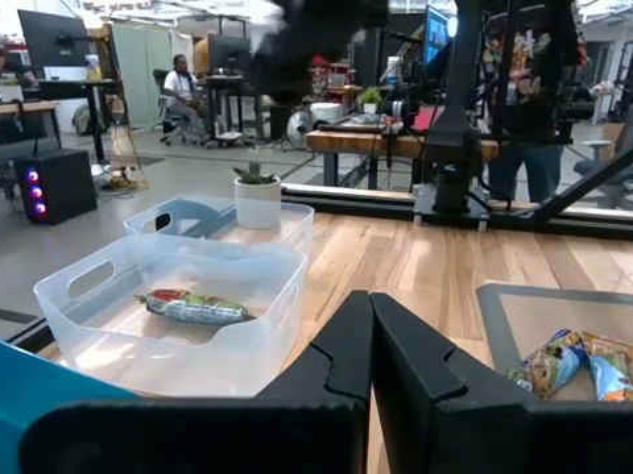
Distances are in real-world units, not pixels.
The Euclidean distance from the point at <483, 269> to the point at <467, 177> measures 0.2 metres.
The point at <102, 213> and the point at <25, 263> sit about 0.9 metres from each other.
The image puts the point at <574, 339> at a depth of 0.4 metres.
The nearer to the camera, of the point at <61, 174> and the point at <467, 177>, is the point at <467, 177>.
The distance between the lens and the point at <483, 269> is 0.6 metres.
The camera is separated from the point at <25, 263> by 2.4 metres.
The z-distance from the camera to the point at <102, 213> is 3.2 metres.
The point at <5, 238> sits 2.8 metres from the camera.
